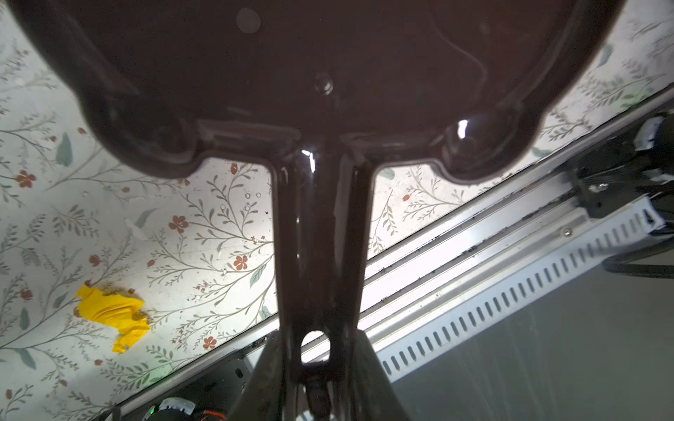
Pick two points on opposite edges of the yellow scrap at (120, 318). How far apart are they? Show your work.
Real size ≈ 7.4 cm
Edges: (91, 287), (140, 339)
Apparent size = √((140 − 91)² + (339 − 287)²) = 71 px
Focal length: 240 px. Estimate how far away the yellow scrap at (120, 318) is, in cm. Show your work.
Depth = focal length × real size / apparent size = 240 × 7.4 / 71 = 25.0 cm
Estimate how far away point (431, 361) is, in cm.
27.5
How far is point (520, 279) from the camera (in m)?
0.272
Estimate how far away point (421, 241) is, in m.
0.268
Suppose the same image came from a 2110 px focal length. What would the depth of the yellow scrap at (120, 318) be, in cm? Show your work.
Depth = focal length × real size / apparent size = 2110 × 7.4 / 71 = 219.9 cm
